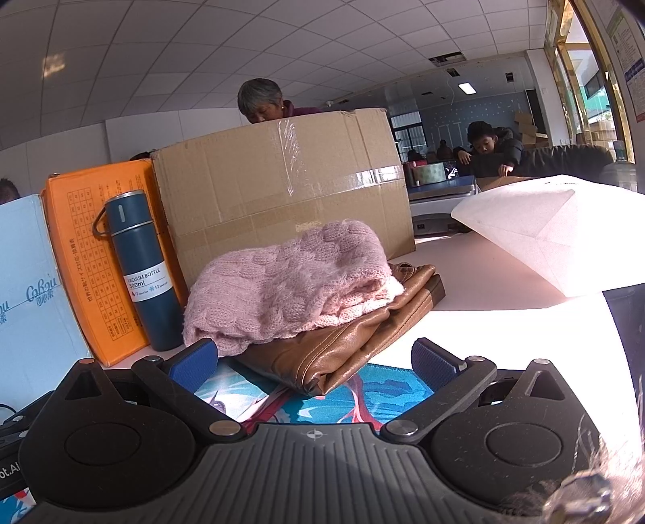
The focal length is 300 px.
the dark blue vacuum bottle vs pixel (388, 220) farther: Pixel (388, 220)
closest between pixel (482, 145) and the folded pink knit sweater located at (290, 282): The folded pink knit sweater located at (290, 282)
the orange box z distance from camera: 13.6 in
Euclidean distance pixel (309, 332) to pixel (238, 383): 3.4 in
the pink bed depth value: Not in this picture
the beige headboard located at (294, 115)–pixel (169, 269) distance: Not found
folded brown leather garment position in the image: (354, 342)
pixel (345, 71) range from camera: 152.6 in
